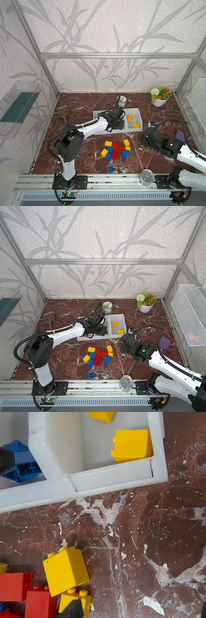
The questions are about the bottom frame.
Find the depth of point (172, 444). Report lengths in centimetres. The camera is 21.7 centimetres from point (172, 444).
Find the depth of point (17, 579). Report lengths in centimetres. The camera is 26.2 centimetres from point (17, 579).
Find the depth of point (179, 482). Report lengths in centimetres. The camera is 20.8 centimetres from point (179, 482).
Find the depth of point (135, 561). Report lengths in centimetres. The camera is 21.8 centimetres from point (135, 561).
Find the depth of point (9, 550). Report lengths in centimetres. The camera is 29.4 centimetres from point (9, 550).
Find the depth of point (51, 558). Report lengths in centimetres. The camera is 22.7 centimetres from point (51, 558).
